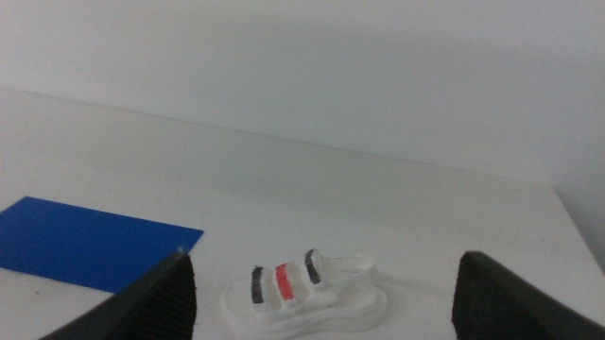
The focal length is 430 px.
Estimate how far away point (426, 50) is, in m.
0.57
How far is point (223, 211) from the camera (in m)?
0.47
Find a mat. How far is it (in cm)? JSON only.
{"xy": [90, 243], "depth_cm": 39.6}
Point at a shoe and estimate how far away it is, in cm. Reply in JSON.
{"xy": [302, 295], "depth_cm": 30.7}
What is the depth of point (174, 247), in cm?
40.3
